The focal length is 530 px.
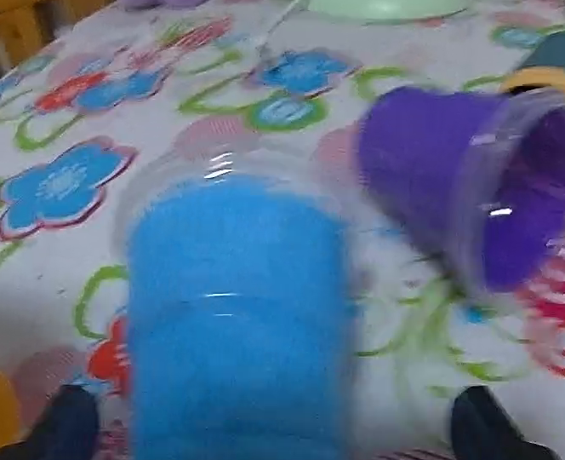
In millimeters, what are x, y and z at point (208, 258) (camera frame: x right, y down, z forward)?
(-17, 6, 119)

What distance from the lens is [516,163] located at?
196mm

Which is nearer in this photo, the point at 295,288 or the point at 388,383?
the point at 295,288

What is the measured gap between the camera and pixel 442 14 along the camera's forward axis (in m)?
0.430

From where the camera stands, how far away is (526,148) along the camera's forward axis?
0.624 ft

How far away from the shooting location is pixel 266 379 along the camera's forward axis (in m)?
0.107

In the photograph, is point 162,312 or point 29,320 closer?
point 162,312

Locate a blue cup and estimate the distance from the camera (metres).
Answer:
(231, 342), 0.109 metres

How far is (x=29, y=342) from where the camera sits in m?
0.191

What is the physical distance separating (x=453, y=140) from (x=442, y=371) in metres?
0.074

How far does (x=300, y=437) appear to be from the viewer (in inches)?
4.14

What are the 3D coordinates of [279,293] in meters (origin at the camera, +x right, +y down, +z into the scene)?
(-0.001, 0.014, 0.118)

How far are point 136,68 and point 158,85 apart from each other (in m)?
0.056

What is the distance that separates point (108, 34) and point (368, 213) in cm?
40.5

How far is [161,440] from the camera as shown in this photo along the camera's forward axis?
10.3cm

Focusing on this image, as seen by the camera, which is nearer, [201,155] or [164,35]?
[201,155]

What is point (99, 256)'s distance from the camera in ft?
0.744

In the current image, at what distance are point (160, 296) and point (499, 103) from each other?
11.5 centimetres

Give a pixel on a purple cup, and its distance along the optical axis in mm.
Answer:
(473, 181), 142 mm
